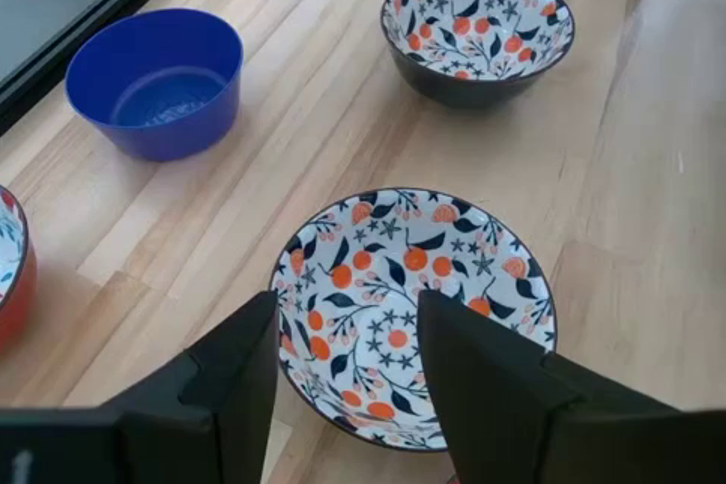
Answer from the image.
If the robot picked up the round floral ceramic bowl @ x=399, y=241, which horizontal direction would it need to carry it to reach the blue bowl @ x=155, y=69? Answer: Left.
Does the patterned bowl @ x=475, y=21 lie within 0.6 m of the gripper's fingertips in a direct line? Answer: Yes.
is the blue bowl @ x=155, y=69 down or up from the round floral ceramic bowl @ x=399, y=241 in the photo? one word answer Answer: Up.
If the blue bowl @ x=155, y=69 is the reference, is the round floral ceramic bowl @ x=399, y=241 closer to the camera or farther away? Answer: Closer.
